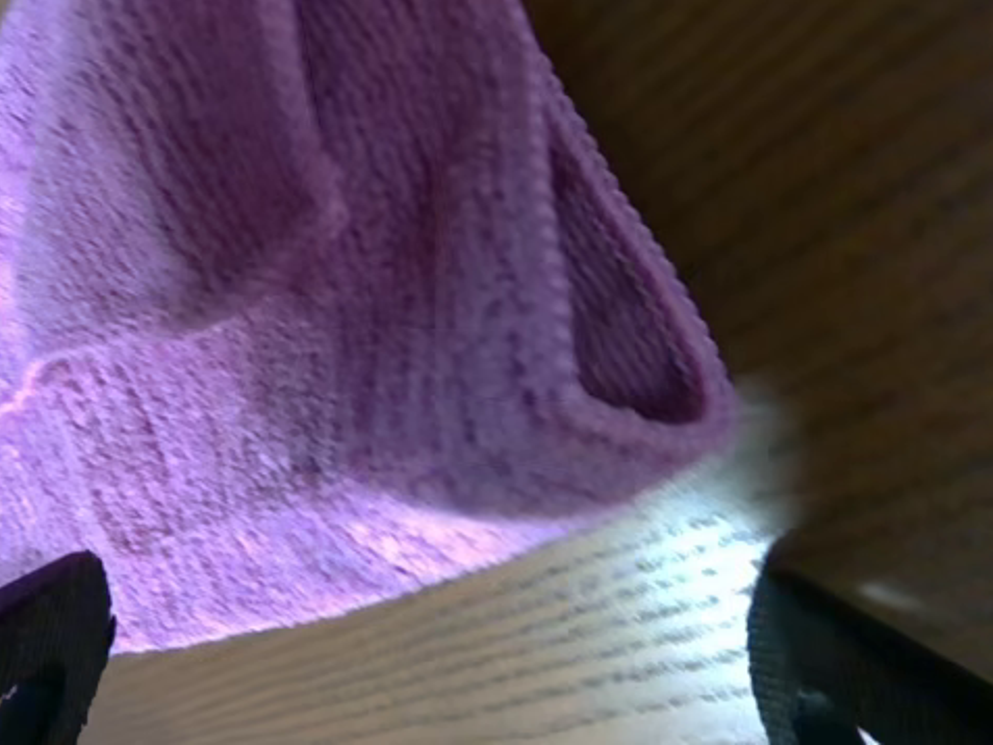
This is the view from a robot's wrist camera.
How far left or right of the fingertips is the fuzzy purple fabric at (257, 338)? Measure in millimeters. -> 30 mm to the left
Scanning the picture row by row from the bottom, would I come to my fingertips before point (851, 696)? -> no
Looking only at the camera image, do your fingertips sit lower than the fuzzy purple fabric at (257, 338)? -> yes
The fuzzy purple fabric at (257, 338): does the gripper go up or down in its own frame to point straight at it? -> up
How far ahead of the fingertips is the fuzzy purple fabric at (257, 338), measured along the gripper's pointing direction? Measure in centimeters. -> 3.6 cm
